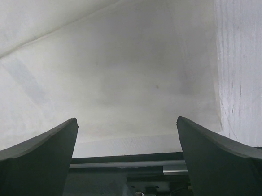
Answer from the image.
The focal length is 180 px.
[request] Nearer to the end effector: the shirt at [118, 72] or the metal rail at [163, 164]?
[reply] the shirt
